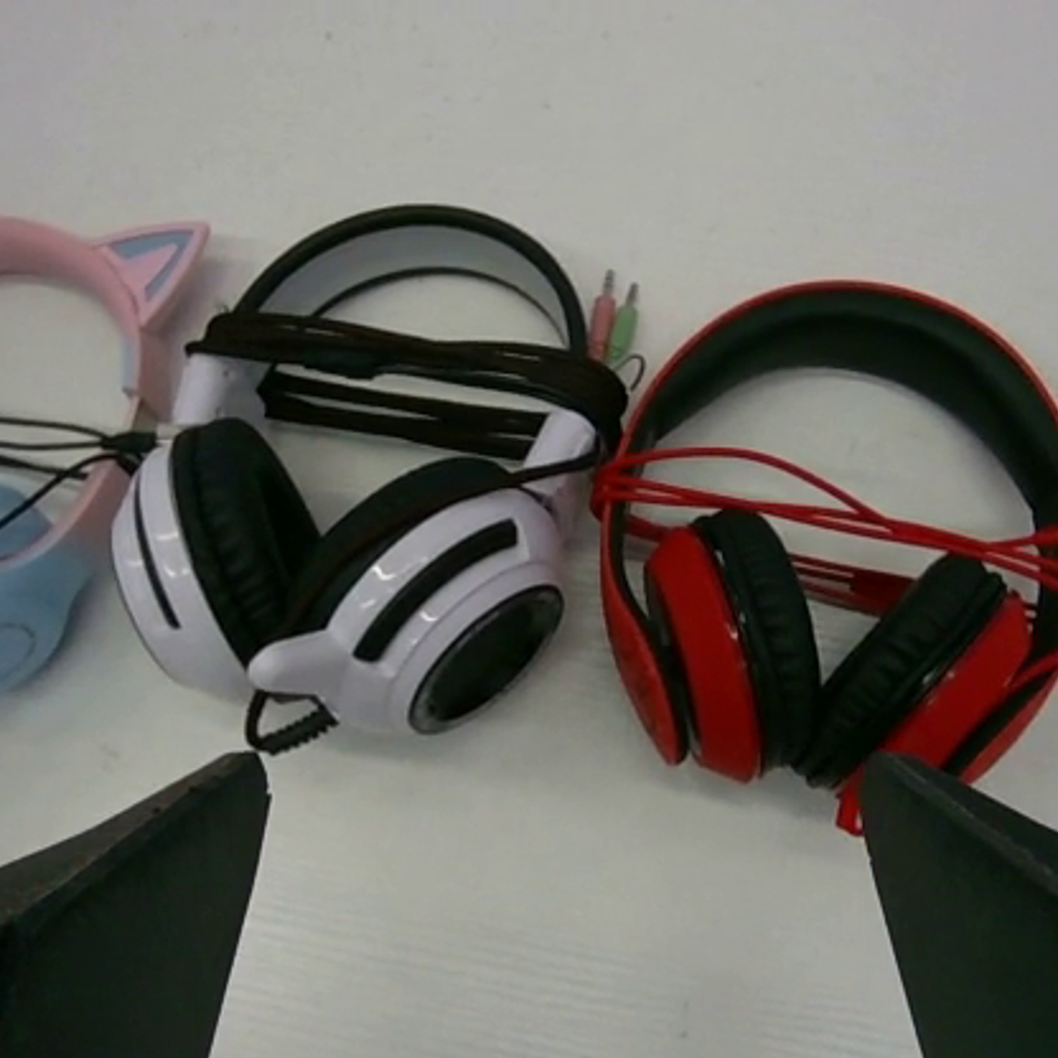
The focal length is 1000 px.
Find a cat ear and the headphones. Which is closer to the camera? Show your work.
Cat ear: at (156, 260), depth ≈ 39.8 cm
Headphones: at (957, 662), depth ≈ 27.8 cm
Depths: 27.8 < 39.8
Closer to the camera: headphones
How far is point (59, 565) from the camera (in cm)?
36.3
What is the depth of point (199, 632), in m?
0.303
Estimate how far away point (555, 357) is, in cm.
34.2
